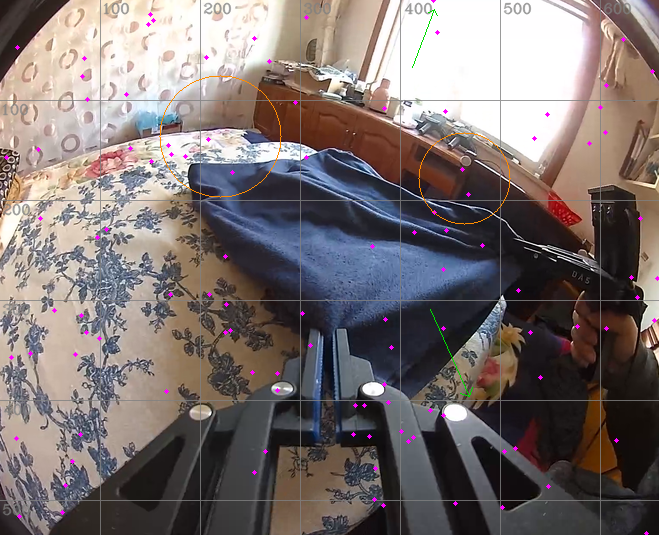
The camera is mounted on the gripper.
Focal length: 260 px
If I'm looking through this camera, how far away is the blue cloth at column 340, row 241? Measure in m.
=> around 0.233 meters
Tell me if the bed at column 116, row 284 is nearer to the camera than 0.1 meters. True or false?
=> false
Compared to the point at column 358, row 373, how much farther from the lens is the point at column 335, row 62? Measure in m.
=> around 1.557 meters
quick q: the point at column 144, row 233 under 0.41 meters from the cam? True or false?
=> true
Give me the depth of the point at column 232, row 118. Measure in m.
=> around 1.820 meters
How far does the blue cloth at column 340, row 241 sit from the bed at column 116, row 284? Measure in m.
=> around 0.203 meters
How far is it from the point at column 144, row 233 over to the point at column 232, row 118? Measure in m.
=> around 2.091 meters
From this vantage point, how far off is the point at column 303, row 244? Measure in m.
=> around 0.217 meters
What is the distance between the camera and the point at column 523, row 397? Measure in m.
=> around 0.413 meters
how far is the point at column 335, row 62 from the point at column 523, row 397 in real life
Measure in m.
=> around 2.319 meters
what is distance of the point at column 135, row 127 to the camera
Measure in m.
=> around 1.292 meters
